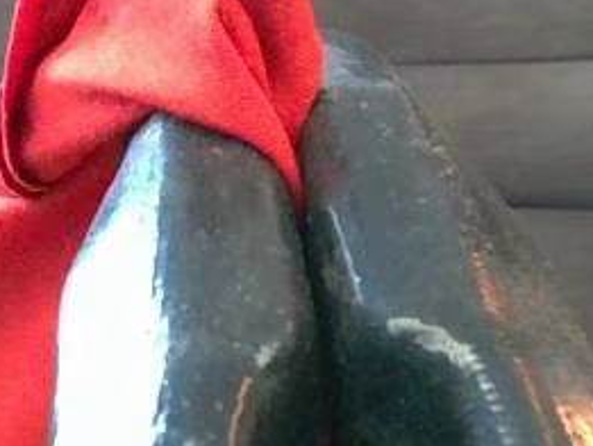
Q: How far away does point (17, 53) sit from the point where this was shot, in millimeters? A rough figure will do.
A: 83 millimeters
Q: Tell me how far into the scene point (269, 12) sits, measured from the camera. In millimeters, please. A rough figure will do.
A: 70 millimeters
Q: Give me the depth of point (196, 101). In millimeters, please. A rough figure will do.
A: 65 millimeters
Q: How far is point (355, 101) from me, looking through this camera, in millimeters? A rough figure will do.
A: 72 millimeters
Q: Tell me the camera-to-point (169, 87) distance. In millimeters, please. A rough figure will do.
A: 67 millimeters
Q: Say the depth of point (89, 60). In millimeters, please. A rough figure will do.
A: 74 millimeters
